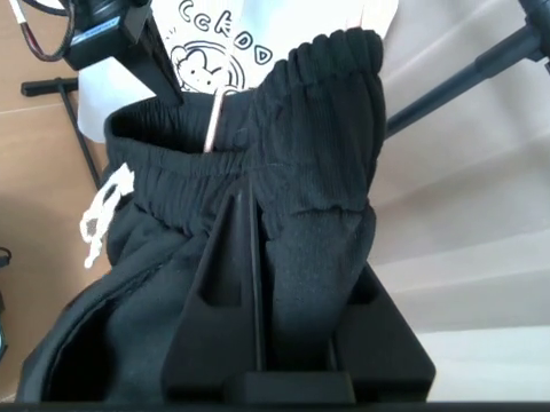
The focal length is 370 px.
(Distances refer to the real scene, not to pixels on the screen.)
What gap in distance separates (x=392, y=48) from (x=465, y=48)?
12.4cm

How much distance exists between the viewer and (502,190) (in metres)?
0.60

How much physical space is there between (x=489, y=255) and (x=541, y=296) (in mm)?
94

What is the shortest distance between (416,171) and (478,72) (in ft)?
0.80

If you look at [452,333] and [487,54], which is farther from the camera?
[452,333]

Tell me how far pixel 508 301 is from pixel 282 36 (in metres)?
0.61

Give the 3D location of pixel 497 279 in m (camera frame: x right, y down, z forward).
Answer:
(0.390, 0.130, 0.675)

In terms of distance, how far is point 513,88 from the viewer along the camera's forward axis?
0.53 metres

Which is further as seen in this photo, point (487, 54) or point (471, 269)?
point (471, 269)

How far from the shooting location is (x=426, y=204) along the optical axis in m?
0.72

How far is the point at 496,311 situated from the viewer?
2.317ft

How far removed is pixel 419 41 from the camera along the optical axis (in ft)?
1.93

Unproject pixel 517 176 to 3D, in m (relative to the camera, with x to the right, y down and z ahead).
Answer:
(0.360, -0.044, 0.575)

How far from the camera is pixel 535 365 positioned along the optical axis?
692 millimetres

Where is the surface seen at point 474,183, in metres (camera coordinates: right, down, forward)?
(0.327, -0.037, 0.631)

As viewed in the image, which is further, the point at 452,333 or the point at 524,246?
the point at 452,333

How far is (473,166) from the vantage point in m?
0.62

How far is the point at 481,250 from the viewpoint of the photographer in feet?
2.22

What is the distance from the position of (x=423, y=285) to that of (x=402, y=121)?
398mm

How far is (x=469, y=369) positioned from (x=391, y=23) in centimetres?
72.7

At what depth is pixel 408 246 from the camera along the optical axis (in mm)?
800
